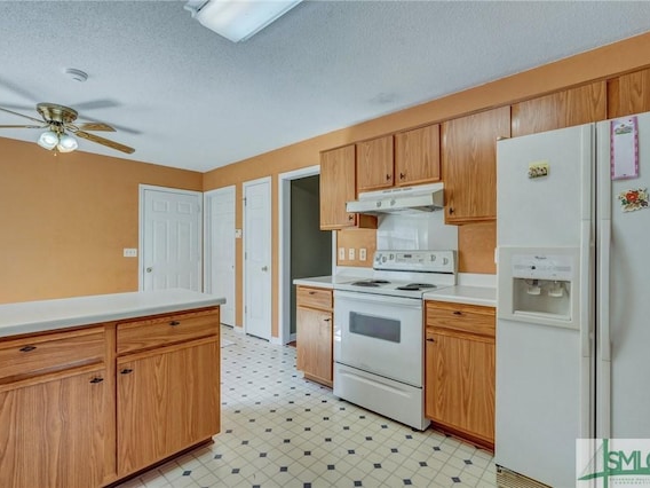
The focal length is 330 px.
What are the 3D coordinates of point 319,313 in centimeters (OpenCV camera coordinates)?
(-4, 61, 291)

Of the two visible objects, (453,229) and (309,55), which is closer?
(309,55)

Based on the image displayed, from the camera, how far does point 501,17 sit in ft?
5.69

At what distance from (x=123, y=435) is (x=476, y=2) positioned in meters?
2.79

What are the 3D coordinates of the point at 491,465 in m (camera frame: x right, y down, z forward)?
(0.95, 1.26, 1.88)

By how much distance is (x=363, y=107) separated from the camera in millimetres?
2878

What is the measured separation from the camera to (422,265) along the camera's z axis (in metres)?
2.78

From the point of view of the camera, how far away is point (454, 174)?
236cm

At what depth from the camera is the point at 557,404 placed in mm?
1531

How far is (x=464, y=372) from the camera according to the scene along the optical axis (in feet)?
6.63

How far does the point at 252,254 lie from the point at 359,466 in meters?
3.10

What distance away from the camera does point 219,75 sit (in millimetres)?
2308

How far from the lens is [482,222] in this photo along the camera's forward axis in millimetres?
2450

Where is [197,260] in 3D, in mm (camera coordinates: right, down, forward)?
(-2030, 262, 5265)

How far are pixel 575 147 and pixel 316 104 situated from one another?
1945 millimetres

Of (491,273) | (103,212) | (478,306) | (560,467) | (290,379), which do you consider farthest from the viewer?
(103,212)

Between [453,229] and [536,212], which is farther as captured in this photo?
[453,229]

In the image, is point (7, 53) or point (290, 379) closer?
point (7, 53)

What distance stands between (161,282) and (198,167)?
5.95 ft

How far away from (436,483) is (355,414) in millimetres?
828

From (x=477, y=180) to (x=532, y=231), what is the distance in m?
0.75

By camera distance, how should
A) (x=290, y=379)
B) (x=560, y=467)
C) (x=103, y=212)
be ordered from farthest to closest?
(x=103, y=212), (x=290, y=379), (x=560, y=467)

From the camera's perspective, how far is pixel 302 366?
305cm
